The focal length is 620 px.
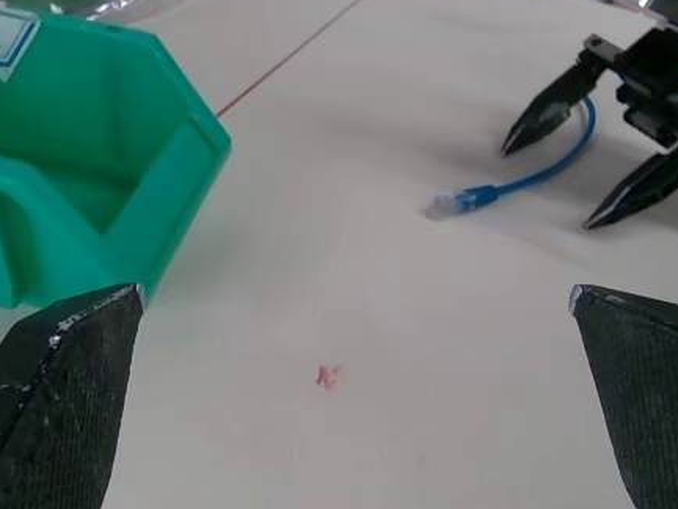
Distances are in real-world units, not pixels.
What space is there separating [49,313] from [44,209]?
12.9 centimetres

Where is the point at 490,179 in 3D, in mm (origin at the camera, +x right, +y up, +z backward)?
(86, 43, -361)

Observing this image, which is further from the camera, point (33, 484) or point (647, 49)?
point (647, 49)

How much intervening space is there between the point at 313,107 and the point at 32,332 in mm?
332

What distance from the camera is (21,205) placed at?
191 millimetres

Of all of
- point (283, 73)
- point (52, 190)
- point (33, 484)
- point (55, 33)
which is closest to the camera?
point (33, 484)

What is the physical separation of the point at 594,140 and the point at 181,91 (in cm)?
27.7

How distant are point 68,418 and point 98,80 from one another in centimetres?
24.5

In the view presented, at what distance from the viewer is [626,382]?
0.09m

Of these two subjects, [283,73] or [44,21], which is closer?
[44,21]

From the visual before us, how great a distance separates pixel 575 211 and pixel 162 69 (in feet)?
0.76

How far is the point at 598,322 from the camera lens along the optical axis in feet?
0.32

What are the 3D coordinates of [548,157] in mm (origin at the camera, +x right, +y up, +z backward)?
(129, 60, -392)

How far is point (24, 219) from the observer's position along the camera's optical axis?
0.20 m

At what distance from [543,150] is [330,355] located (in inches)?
9.00

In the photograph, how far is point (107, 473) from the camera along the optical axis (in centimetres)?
8.1

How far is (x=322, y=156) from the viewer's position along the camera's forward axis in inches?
13.59

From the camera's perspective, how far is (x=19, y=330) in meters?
0.07

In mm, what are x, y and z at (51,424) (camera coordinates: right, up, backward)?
(-31, -19, -65)

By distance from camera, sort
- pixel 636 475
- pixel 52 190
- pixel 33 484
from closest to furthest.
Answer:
pixel 33 484 < pixel 636 475 < pixel 52 190

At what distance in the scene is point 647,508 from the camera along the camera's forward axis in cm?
8.2

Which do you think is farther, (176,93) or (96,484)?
(176,93)

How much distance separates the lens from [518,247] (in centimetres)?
31.9
